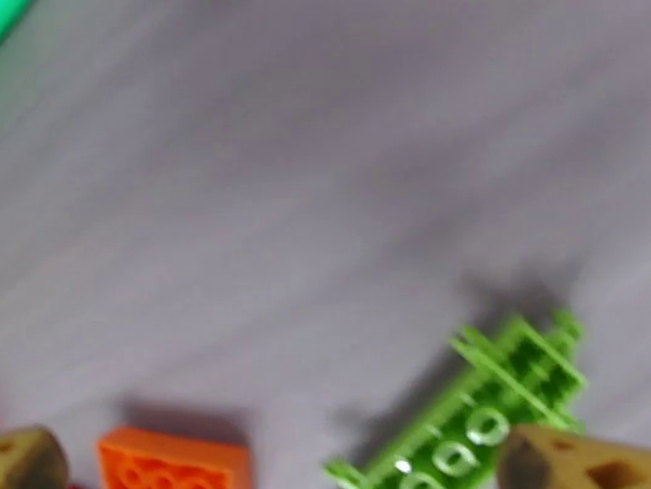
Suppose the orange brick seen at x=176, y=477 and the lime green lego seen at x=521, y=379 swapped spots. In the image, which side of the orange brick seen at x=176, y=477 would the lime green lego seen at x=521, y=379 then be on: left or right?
Left
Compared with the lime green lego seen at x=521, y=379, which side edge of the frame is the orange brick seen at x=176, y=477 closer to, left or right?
Left
